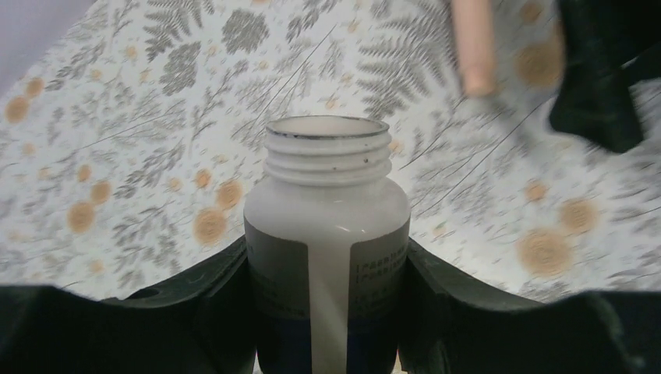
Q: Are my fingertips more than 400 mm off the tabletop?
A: no
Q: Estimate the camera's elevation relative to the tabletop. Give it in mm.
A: around 325 mm
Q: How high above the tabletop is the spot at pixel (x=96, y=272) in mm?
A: around 0 mm
